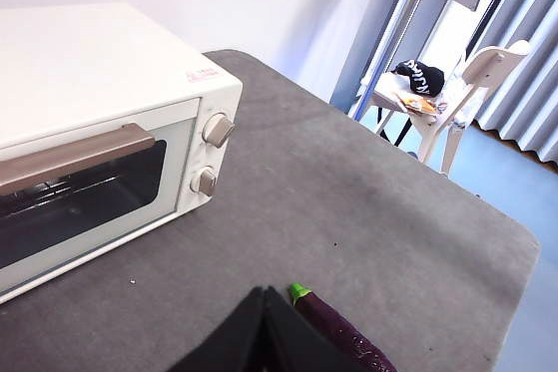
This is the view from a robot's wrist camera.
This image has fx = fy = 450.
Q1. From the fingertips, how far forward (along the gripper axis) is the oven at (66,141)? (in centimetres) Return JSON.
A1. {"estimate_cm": 24.9}

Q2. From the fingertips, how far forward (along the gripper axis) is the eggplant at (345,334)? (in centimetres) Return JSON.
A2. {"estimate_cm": 31.0}

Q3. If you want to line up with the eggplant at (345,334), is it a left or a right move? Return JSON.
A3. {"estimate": "right"}

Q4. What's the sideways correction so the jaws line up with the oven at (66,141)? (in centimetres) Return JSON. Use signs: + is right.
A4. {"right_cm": -15.5}

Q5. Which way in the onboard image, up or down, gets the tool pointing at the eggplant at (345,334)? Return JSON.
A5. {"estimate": "down"}

